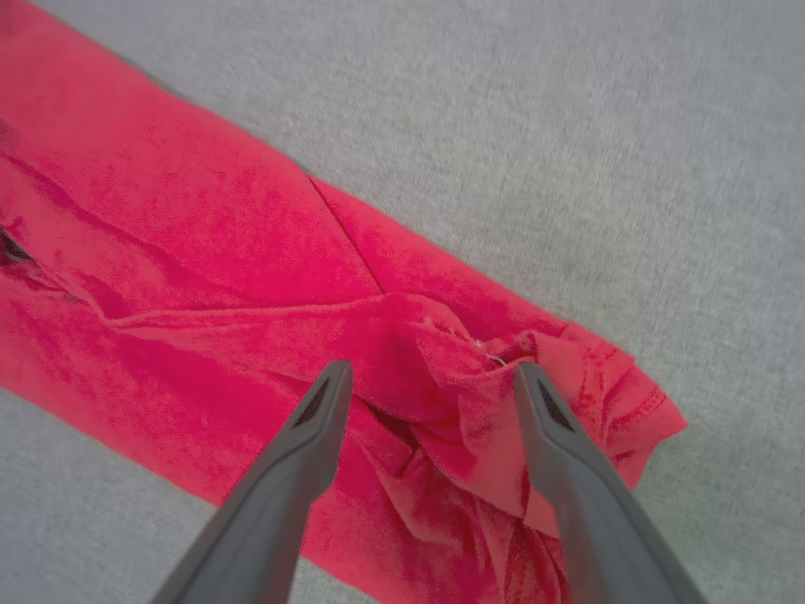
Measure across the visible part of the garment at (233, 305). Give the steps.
Real span ≈ 12.7 cm
Edges: (142, 463), (309, 176)
Span in pixels = √((309 − 142)² + (463 − 176)²) = 332 px
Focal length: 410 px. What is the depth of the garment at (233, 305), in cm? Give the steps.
Distance = focal length × real span ÷ span in pixels = 410 × 12.7 ÷ 332 = 15.7 cm
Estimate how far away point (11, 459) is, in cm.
16.2
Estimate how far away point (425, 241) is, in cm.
15.9
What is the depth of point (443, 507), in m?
0.134
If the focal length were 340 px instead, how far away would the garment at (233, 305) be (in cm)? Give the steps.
Distance = focal length × real span ÷ span in pixels = 340 × 12.7 ÷ 332 = 13.0 cm
